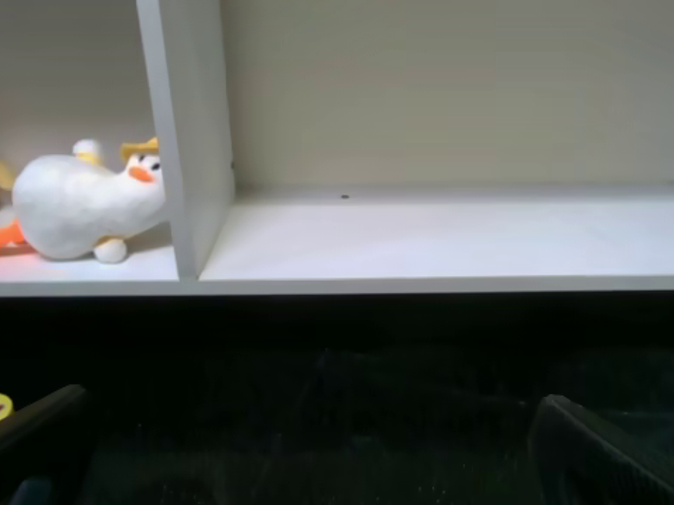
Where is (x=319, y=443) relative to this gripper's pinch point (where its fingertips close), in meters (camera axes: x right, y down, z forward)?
(-0.007, 0.092, 0.194)

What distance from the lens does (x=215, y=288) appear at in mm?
326

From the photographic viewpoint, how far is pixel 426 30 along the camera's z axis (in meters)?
0.42

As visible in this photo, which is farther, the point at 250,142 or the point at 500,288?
the point at 250,142

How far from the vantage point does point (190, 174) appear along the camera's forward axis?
0.31 meters

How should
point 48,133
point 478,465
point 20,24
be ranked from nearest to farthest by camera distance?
1. point 478,465
2. point 20,24
3. point 48,133

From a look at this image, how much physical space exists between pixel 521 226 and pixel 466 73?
6.01 inches

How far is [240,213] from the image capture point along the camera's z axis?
42.3 centimetres

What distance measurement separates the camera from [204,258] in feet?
1.11

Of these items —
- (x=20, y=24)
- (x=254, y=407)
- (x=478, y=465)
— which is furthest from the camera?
(x=20, y=24)

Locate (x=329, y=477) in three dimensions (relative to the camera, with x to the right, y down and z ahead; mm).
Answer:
(-5, 134, 272)

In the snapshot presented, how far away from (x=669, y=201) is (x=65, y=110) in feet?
1.88

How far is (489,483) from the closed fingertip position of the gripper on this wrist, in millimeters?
220

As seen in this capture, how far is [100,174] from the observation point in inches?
12.76

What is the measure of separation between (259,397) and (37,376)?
182 mm

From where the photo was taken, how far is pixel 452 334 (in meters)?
0.39

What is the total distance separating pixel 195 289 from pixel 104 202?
0.09 m

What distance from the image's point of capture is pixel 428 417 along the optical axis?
312mm

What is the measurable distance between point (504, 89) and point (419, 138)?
0.09 m

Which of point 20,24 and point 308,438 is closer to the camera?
point 308,438

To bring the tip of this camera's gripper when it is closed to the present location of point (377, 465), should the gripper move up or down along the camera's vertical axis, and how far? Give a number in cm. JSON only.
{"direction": "down", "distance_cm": 9.8}

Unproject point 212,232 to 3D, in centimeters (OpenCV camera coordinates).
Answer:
(-10.0, -1.6, 36.6)

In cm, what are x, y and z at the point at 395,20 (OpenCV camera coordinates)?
(5.1, -20.7, 41.2)

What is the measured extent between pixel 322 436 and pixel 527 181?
1.120 ft

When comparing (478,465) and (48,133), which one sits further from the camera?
(48,133)

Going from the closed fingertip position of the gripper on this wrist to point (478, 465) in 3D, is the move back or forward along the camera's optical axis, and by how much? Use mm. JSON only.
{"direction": "forward", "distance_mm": 181}

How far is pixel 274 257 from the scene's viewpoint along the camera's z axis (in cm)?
35.3
